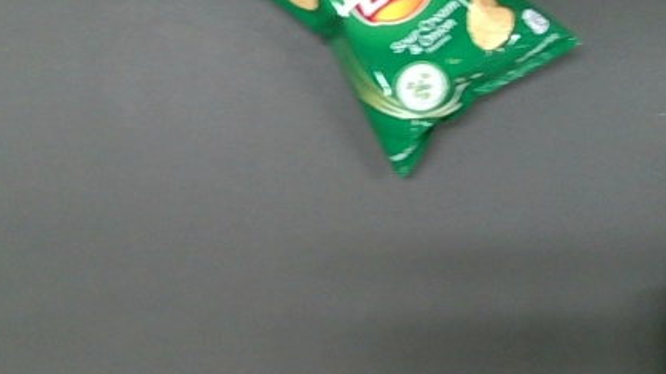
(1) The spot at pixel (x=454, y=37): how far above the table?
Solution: The spot at pixel (x=454, y=37) is 6.3 centimeters above the table.
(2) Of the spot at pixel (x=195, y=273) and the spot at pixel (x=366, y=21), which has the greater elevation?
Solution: The one that's higher is the spot at pixel (x=366, y=21).
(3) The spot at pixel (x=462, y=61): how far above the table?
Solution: The spot at pixel (x=462, y=61) is 5.6 centimeters above the table.
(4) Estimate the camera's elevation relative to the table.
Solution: The lens's height over the table is 51.6 centimeters.
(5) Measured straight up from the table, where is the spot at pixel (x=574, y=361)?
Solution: Relative to the table, the height of the spot at pixel (x=574, y=361) is 0.0 centimeters.
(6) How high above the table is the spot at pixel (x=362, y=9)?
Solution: The spot at pixel (x=362, y=9) is 6.7 centimeters above the table.
